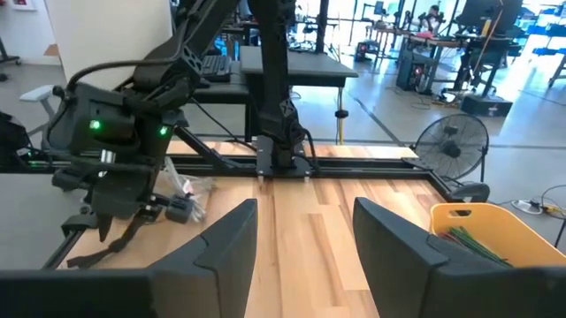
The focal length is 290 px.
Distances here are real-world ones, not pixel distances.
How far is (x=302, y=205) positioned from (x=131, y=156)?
0.346m

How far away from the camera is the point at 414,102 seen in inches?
175.67

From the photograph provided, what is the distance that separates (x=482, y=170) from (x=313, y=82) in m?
1.948

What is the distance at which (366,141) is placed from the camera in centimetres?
307.6

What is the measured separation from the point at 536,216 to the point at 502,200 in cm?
21.9

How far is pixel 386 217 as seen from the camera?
0.284ft

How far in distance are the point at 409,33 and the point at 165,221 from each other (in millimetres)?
5180

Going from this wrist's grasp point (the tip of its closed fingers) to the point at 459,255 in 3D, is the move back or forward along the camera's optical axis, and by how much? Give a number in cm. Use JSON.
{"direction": "back", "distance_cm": 4.5}

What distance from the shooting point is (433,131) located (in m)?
2.260

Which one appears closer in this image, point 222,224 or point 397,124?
point 222,224

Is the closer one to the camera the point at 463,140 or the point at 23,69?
the point at 463,140

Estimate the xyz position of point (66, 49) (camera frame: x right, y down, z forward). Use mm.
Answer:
(-283, -146, 373)

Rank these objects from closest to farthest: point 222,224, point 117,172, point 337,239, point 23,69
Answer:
point 222,224 → point 117,172 → point 337,239 → point 23,69

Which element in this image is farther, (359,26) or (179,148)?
(359,26)

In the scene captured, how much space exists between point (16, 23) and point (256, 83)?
546.7 centimetres

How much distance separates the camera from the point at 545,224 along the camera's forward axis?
6.383 ft

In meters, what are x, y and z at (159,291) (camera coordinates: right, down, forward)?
(-0.015, 0.016, 0.035)

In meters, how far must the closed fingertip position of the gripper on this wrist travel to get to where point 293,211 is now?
0.474

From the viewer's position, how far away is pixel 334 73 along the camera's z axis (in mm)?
1137

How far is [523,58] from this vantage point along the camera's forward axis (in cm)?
517.1

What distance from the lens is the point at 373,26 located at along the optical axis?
501.9 centimetres

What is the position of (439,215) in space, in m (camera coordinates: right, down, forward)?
(0.271, 0.095, 0.488)

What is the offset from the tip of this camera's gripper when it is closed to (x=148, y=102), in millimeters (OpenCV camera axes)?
(-174, -90, 241)

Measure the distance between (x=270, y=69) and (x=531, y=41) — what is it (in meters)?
6.524

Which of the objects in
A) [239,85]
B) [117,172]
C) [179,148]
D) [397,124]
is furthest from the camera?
[397,124]

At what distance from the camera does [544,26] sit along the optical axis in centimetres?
453.1

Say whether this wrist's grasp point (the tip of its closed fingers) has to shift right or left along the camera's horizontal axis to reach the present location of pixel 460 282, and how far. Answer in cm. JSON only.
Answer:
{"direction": "right", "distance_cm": 2.3}
